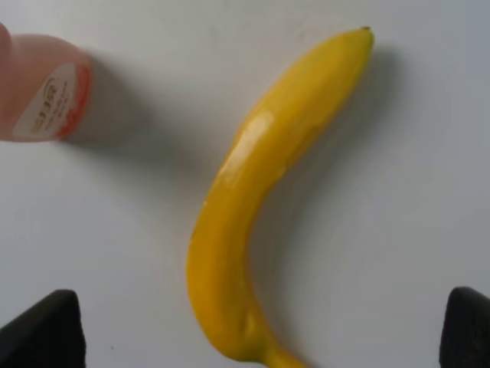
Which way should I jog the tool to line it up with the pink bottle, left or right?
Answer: left
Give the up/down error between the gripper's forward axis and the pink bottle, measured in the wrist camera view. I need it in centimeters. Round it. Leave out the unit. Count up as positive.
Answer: 3
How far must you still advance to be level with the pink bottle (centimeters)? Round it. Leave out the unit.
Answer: 12
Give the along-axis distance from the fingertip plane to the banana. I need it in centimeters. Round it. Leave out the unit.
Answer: 13
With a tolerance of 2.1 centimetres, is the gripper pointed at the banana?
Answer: No
